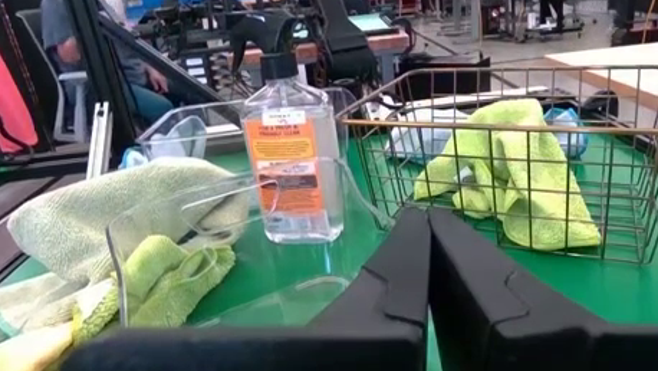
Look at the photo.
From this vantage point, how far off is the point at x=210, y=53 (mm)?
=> 2069
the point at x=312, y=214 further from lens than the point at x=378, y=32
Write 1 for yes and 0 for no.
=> 0
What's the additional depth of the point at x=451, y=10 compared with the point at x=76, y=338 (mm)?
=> 4559
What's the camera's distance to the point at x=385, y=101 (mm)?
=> 806
